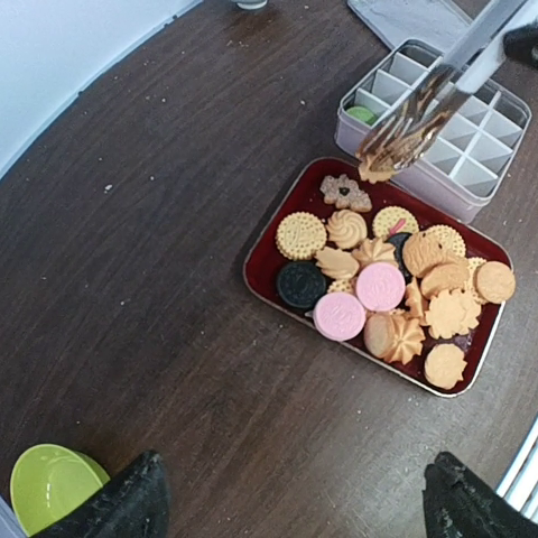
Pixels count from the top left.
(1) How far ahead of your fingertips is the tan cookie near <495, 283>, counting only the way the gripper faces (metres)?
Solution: 0.240 metres
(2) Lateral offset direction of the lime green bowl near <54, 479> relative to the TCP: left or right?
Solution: left
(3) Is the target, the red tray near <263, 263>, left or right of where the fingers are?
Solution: left
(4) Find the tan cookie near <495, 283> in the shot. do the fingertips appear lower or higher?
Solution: lower
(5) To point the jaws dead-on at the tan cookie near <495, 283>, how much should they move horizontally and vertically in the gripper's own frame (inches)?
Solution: 7.7 inches to the right, then 2.0 inches down
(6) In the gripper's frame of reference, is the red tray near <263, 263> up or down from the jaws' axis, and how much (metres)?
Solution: 0.045 metres down
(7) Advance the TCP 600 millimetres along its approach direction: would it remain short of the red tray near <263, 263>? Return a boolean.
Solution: false
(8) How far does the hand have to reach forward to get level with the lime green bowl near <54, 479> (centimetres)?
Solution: 11.4 centimetres
